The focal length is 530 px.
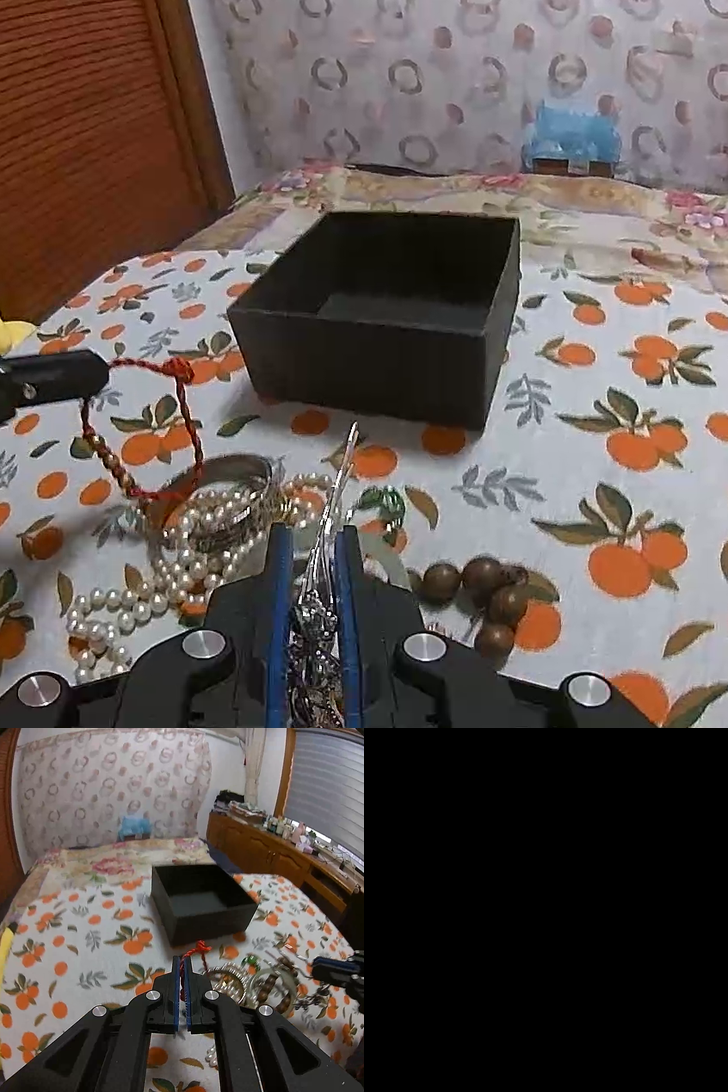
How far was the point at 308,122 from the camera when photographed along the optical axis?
213.5 cm

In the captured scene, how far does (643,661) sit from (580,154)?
77.01 inches

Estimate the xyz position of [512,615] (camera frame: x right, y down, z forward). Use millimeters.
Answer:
(52, 84, 161)

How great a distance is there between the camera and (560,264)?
38.17 inches

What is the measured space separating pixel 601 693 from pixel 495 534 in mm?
140

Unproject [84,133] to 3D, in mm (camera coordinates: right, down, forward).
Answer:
(-591, -522, 965)

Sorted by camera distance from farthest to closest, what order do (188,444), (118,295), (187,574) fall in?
(118,295)
(188,444)
(187,574)

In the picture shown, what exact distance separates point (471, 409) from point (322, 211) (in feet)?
3.861

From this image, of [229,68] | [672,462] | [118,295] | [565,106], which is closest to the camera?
[672,462]

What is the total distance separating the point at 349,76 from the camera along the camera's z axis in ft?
6.423

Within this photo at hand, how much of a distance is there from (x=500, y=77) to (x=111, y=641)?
6.989ft

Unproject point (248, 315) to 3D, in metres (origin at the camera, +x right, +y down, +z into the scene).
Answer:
(-0.055, -0.024, 0.253)

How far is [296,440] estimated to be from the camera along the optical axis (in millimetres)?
259

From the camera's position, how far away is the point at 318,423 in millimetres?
266

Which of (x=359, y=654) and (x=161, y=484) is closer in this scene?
(x=359, y=654)

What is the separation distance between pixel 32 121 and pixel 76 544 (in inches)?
38.72

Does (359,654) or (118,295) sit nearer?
(359,654)

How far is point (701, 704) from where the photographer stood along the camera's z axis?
127mm

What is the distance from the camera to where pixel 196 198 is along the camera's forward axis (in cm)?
137.6

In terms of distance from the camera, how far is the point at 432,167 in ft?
6.886

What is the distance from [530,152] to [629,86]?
1.642 ft

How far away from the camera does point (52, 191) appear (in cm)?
90.9

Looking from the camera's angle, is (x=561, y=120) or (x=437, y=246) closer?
(x=437, y=246)
